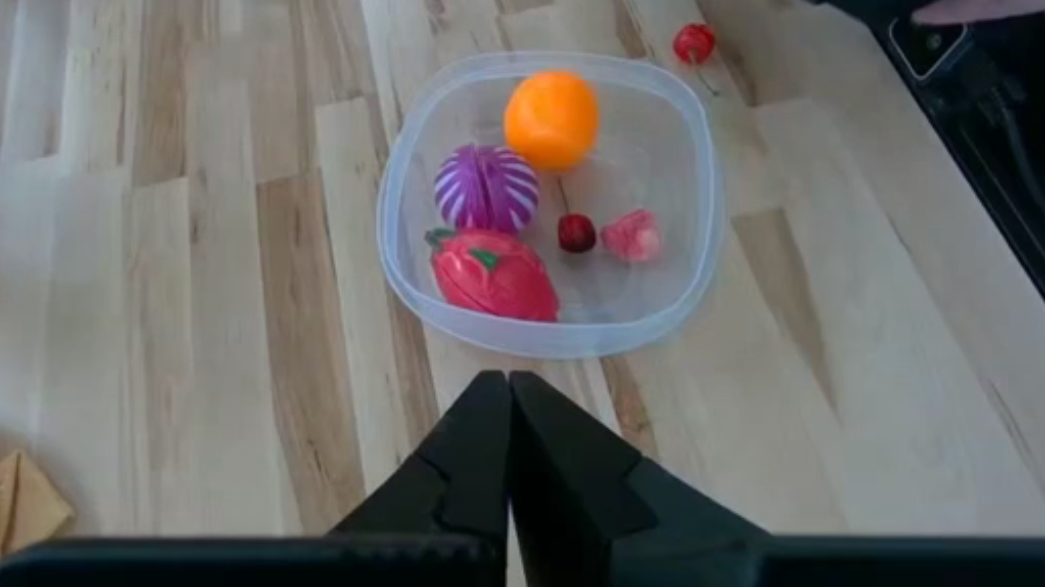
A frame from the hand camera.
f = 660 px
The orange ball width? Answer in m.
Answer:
About 0.052 m.
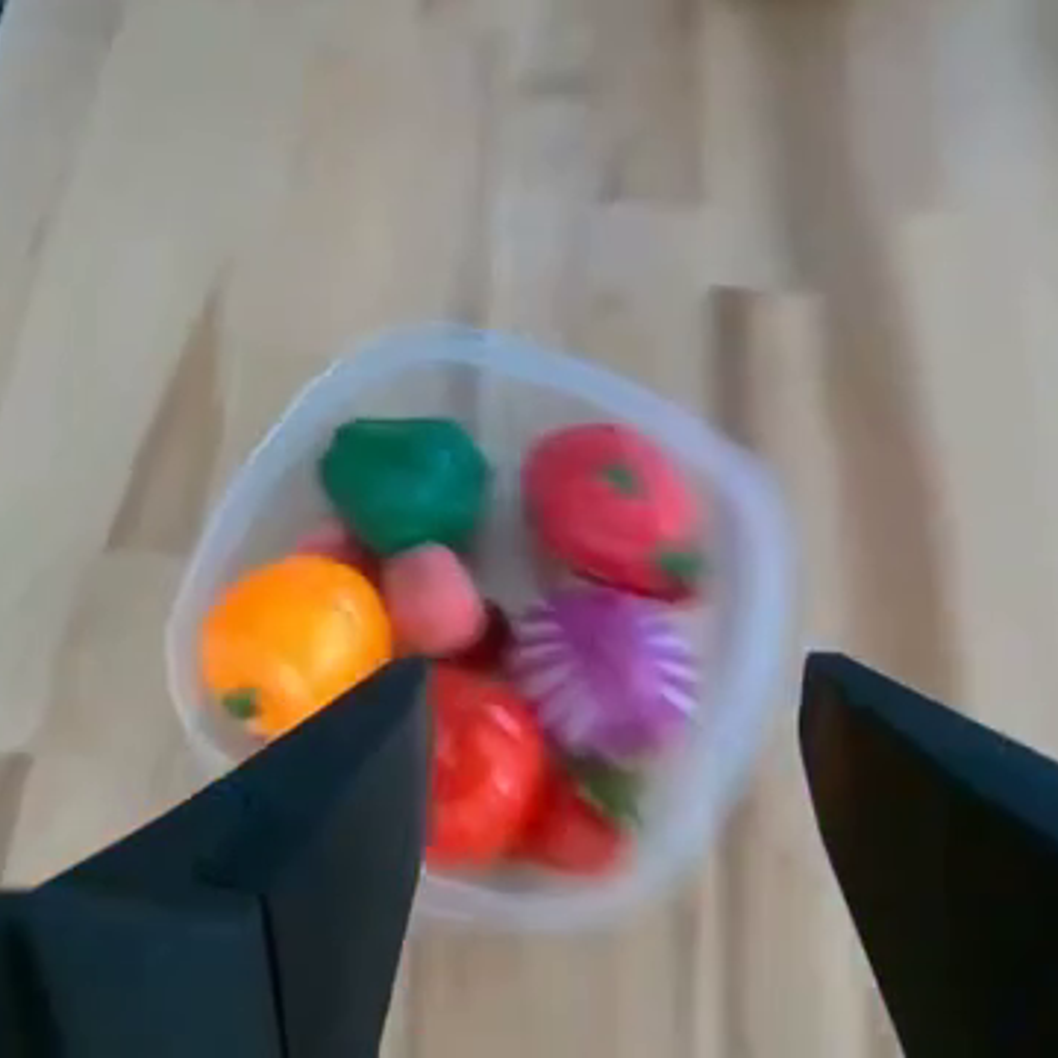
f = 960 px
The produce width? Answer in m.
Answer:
About 0.026 m.
